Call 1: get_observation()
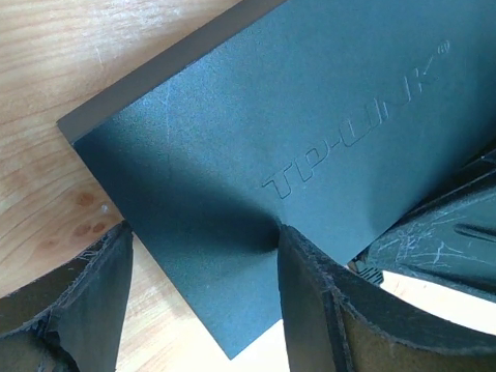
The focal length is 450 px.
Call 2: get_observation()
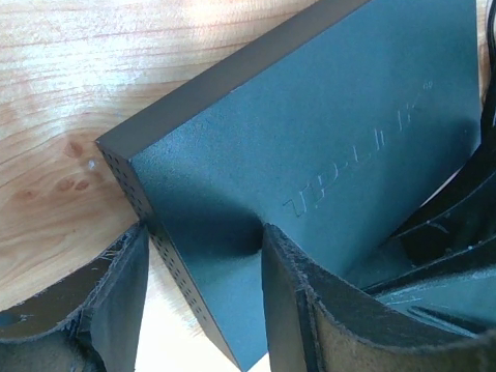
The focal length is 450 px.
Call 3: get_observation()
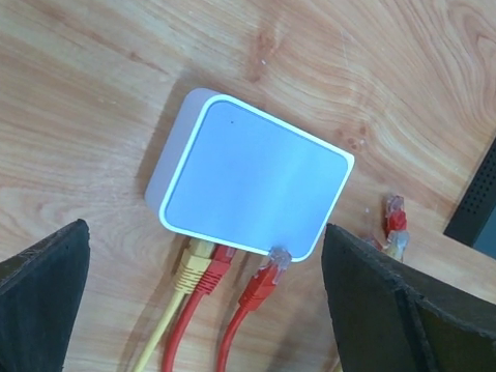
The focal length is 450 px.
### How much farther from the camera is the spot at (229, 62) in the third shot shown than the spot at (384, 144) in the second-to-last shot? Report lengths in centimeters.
4.6

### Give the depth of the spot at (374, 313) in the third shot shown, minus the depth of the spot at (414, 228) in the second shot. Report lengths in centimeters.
-9.9

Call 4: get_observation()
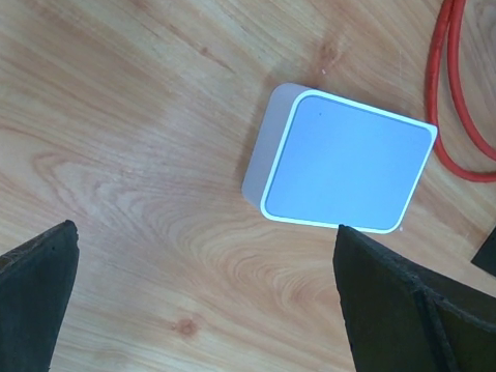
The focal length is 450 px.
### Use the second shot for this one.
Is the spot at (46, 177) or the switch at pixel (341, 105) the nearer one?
spot at (46, 177)

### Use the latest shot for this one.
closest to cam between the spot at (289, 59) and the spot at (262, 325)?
spot at (289, 59)

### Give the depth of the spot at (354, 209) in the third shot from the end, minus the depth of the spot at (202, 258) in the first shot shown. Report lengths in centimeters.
3.9

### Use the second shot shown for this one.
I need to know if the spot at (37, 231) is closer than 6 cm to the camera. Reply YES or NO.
NO

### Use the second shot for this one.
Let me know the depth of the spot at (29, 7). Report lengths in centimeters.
10.9

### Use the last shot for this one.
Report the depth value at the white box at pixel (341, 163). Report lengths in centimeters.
24.4

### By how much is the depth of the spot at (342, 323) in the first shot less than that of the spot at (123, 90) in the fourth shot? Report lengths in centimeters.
11.8

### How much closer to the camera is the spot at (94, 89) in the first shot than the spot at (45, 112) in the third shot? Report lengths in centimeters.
5.8

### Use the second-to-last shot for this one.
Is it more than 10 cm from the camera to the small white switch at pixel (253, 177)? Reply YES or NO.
YES

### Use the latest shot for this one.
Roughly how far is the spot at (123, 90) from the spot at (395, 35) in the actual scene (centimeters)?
15.7

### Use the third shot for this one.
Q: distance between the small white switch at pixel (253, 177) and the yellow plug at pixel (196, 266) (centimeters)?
5.6

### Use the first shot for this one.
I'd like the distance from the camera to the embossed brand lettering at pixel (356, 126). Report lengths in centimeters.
15.4

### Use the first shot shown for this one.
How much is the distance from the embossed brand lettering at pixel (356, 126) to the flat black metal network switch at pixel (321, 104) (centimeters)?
1.8

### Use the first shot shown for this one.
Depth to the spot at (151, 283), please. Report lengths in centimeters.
16.3

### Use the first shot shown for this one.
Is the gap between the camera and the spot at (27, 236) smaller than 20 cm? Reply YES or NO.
YES

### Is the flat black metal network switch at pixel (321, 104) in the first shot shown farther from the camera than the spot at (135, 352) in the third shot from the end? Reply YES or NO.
YES

